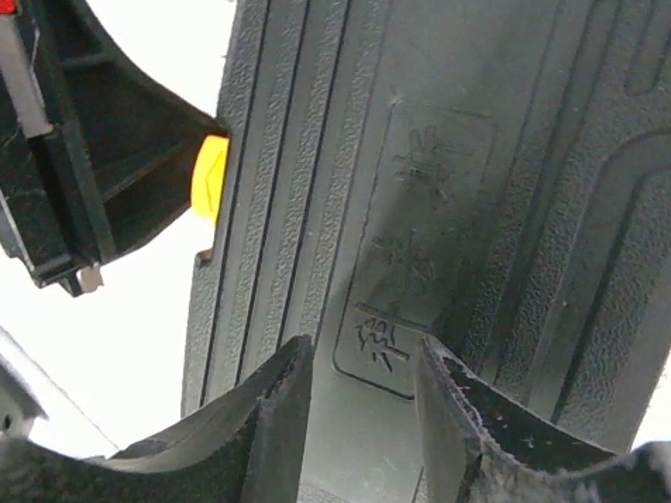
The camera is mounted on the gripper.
Prompt: How far is the surface at (489, 447) away from the surface at (281, 297)? A rough figure will do. Use a full sentence.
Response: The estimated distance from the surface at (281, 297) to the surface at (489, 447) is 132 millimetres.

Prompt: Checking: how far is the surface at (281, 297) from my camera right now? A rough figure will do. Tell me briefly.
Response: The surface at (281, 297) is at a depth of 198 millimetres.

Prompt: The surface at (379, 413) — depth? A rough figure will do. Use a full sentence.
Response: The photo places the surface at (379, 413) at a depth of 182 millimetres.

Prompt: What's the depth to the surface at (489, 447)? A rough figure will do. Use a full sentence.
Response: The estimated depth of the surface at (489, 447) from the camera is 73 millimetres.

Prompt: Is the surface at (155, 295) at less than 100 millimetres from the camera? (Y/N)
Response: N

Prompt: Let me know the depth of the surface at (401, 264). A rough figure will do. Use a full sentence.
Response: The camera's distance to the surface at (401, 264) comes out to 171 millimetres.

Prompt: Range to the surface at (109, 365)? A rough figure will do. Use a full sentence.
Response: The surface at (109, 365) appears at a camera distance of 296 millimetres.

Prompt: Give me the range from the camera to the surface at (191, 248). A rough figure will do. Use a full sentence.
Response: The surface at (191, 248) appears at a camera distance of 261 millimetres.

